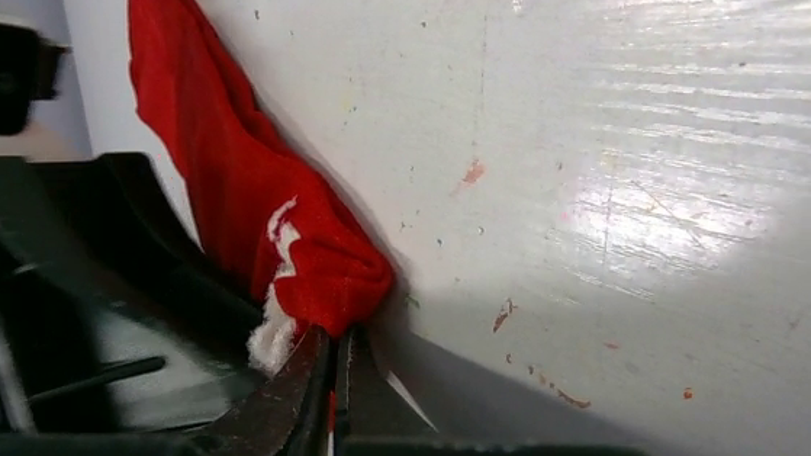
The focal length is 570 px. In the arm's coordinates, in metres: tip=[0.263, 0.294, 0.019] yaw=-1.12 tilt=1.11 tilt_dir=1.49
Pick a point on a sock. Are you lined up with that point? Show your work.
Sock: at (247, 199)
Spot straight below the gripper: (368, 329)
Error right in the image ~ -0.052 m
Error up in the image ~ 0.025 m
Image right, in the arm's axes = (cos(yaw), sin(yaw)) = (cos(-1.12), sin(-1.12)) = (0.436, -0.900)
Image up, in the arm's axes = (-sin(yaw), cos(yaw)) = (0.900, 0.436)
Move = error right * image right + error up * image up = -0.052 * (0.436, -0.900) + 0.025 * (0.900, 0.436) = (0.000, 0.058) m
Goal = tip + move = (0.263, 0.294) + (0.000, 0.058) = (0.263, 0.352) m
Distance to move = sqrt(0.000**2 + 0.058**2) = 0.058 m
Lined up (within 0.02 m)? 0.058 >= 0.02, so no
